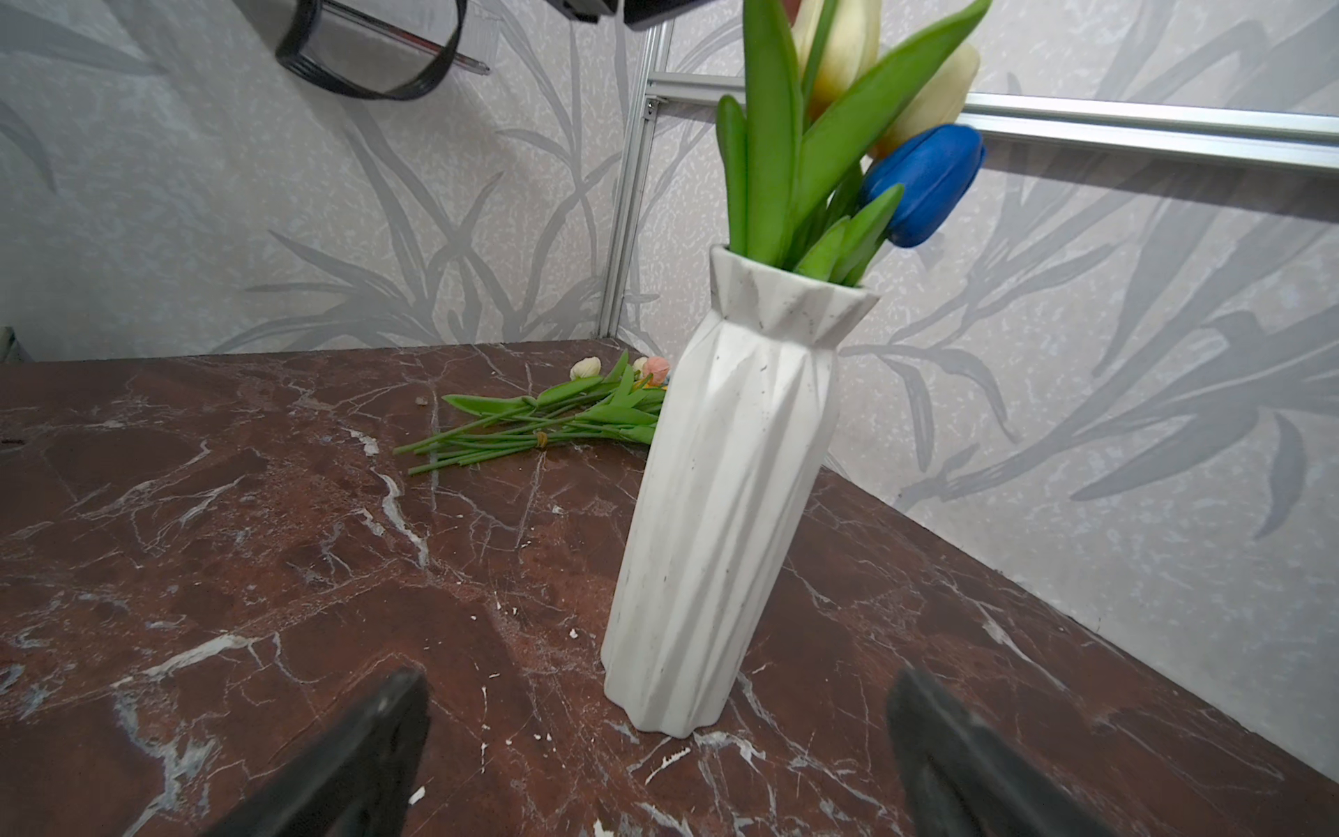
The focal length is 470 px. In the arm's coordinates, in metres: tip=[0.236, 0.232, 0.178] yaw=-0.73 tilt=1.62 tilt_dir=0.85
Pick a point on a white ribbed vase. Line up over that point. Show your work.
White ribbed vase: pixel (725, 506)
Going straight down, the gripper lands: below the picture
Gap right in the picture ~ 0.040 m
Gap up in the picture ~ 0.105 m
Picture right, in the arm's axes = (cos(yaw), sin(yaw)) = (cos(-0.73), sin(-0.73)) = (0.745, -0.667)
Picture up, in the arm's axes = (-sin(yaw), cos(yaw)) = (0.667, 0.745)
Move = gap right * picture right + gap up * picture up = 0.040 * (0.745, -0.667) + 0.105 * (0.667, 0.745) = (0.100, 0.052) m
Target = tip + move = (0.236, 0.232) + (0.100, 0.052) = (0.336, 0.284) m
Distance to move = sqrt(0.100**2 + 0.052**2) = 0.113 m
Lined up to begin with (within 0.02 m)? 0.113 >= 0.02, so no
